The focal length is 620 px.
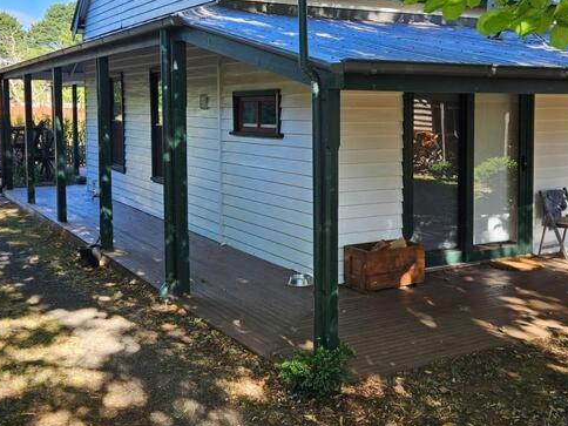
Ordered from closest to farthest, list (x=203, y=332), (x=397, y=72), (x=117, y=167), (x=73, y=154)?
(x=397, y=72) < (x=203, y=332) < (x=117, y=167) < (x=73, y=154)

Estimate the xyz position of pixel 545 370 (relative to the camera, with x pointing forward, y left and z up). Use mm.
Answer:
(4793, -1992, -1187)

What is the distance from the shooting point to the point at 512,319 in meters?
5.76

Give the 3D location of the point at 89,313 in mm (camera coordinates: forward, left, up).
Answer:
(6343, 1906, -975)

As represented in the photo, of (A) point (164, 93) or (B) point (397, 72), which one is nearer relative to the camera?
(B) point (397, 72)

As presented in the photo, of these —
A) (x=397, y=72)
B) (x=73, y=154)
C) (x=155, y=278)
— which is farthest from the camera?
(x=73, y=154)

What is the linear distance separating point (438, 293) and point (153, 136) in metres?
5.83

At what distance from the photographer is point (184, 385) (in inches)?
185

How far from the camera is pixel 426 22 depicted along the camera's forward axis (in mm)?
8387

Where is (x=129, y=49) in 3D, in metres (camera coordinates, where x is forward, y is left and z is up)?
(7.59, 1.90, 2.02)

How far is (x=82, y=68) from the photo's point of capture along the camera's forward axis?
13.1 m

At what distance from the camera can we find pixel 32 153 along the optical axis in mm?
13278

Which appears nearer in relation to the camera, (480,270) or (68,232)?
(480,270)

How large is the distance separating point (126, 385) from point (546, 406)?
294cm

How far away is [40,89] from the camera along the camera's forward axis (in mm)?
45237

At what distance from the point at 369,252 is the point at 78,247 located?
4443 mm

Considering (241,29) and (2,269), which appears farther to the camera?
(2,269)

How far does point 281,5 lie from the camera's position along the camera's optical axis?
308 inches

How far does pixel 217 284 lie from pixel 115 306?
107 centimetres

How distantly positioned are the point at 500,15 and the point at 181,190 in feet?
14.7

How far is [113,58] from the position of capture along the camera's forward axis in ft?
32.6

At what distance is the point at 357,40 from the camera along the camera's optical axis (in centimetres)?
571

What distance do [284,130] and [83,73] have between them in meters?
8.00
